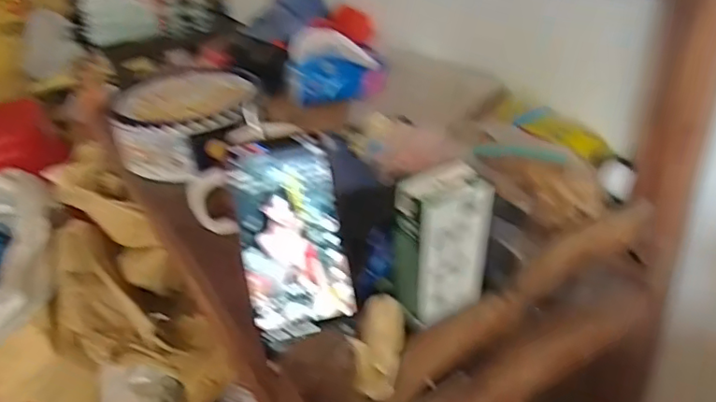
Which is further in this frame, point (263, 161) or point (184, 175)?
point (184, 175)

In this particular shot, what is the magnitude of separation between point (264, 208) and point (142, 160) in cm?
33.1

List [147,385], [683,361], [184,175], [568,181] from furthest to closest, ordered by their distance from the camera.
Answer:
[147,385] > [184,175] > [683,361] > [568,181]

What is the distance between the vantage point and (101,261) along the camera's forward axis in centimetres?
95.5

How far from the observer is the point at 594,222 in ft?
1.646

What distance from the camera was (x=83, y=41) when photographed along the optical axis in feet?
4.467

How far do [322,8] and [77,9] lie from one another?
69.4cm

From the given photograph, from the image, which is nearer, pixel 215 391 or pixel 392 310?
pixel 392 310

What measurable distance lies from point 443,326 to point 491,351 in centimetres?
7.8

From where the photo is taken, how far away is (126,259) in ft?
3.126

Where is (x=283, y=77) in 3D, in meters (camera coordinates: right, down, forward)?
(-0.113, -0.188, 0.888)

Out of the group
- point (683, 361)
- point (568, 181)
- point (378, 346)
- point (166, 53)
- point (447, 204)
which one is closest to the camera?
point (447, 204)

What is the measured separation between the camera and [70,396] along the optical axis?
996 mm

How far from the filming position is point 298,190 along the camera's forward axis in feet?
1.433

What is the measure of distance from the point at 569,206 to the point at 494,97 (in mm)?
210

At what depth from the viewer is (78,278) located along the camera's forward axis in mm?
946

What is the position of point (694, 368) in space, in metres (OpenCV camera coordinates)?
(0.354, 0.176, 0.615)

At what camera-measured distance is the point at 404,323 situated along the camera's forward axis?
44.3 cm

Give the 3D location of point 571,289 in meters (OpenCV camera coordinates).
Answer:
(0.199, 0.082, 0.546)

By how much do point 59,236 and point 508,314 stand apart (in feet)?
2.552

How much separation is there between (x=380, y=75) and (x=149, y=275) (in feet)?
1.559

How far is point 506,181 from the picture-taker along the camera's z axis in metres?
0.539

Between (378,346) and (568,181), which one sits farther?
(568,181)
